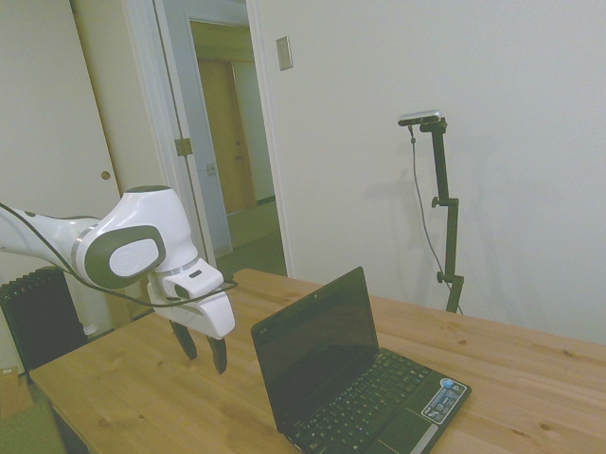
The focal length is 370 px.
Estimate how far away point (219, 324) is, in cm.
59.3
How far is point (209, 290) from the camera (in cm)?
58.8
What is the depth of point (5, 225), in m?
0.501
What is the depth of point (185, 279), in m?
0.592
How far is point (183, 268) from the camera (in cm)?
60.0
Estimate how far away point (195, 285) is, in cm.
58.1
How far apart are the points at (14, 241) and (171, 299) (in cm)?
23.2
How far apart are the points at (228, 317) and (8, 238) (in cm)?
32.5
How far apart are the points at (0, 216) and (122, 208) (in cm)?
14.7
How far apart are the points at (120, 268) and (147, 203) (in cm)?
10.2
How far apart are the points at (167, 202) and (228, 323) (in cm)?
21.5
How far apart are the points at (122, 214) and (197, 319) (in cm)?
20.9
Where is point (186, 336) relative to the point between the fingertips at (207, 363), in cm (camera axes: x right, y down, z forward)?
-4.3, -5.0, 0.5
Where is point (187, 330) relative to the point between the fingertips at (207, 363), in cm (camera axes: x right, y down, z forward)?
-4.1, -6.1, 0.6
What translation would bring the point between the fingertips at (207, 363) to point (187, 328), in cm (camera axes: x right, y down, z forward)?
-4.0, -6.4, 0.8
